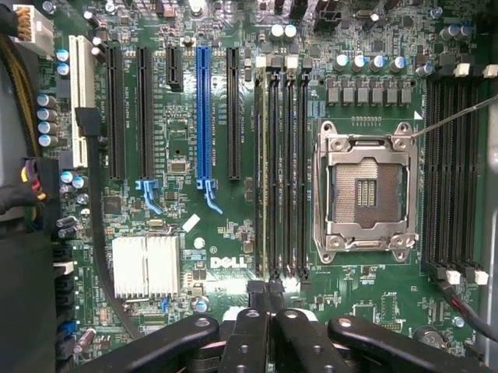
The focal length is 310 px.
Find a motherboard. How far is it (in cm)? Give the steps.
Position in the image: (263, 153)
Edges: (61, 182), (483, 172)
Apparent size = √((483 − 61)² + (182 − 172)²) = 422 px
Physical size ≈ 30.5 cm
Distance from the camera = focal length × physical size ÷ apparent size = 310 × 30.5 ÷ 422 = 22.4 cm
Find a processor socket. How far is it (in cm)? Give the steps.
Position in the image: (363, 172)
Edges: (365, 135), (365, 250)
Apparent size = 250 − 135 = 115 px
Physical size ≈ 8.3 cm
Distance from the camera = focal length × physical size ÷ apparent size = 310 × 8.3 ÷ 115 = 22.4 cm
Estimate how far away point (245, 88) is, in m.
0.216
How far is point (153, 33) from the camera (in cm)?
21.3
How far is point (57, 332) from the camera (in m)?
0.207
